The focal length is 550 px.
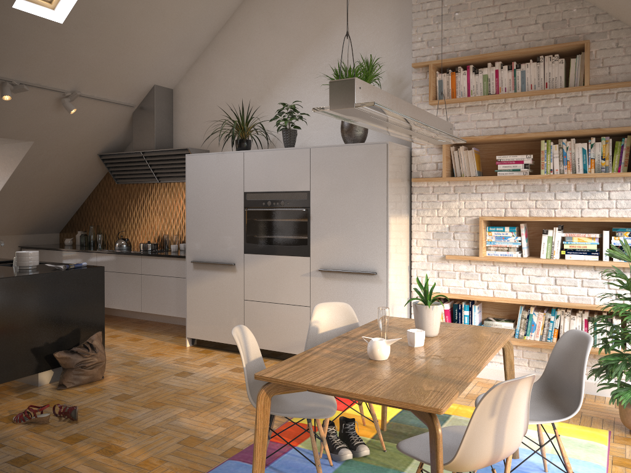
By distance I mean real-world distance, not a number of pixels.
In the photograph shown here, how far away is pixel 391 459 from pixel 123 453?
5.14 ft

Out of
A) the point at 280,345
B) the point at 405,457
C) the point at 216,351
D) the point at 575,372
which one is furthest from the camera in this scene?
the point at 216,351

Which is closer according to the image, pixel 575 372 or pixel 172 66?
pixel 575 372

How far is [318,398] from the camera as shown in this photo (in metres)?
2.91

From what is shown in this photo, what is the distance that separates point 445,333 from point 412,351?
458mm

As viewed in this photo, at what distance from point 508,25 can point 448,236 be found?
72.5 inches

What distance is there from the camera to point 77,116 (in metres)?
6.20

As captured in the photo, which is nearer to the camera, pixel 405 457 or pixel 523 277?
pixel 405 457

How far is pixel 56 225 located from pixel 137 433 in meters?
5.06

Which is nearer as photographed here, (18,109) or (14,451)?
(14,451)

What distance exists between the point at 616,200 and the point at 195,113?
4.62m

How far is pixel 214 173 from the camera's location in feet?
17.9

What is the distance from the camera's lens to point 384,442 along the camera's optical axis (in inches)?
131

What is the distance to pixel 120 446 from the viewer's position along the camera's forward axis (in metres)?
3.31

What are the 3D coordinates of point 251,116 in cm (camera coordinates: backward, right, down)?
(-620, -73, -111)

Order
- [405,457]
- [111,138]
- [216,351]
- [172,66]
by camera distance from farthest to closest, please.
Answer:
1. [111,138]
2. [172,66]
3. [216,351]
4. [405,457]

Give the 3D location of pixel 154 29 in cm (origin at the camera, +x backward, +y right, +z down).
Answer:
(-583, -171, -197)

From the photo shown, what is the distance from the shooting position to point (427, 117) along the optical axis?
9.20ft

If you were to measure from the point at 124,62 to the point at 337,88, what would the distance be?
4.58 meters

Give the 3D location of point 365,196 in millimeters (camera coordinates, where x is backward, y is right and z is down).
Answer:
(-4650, 428, -141)

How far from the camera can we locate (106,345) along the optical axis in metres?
5.75

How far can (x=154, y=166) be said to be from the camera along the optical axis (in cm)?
668

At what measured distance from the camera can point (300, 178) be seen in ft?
16.3
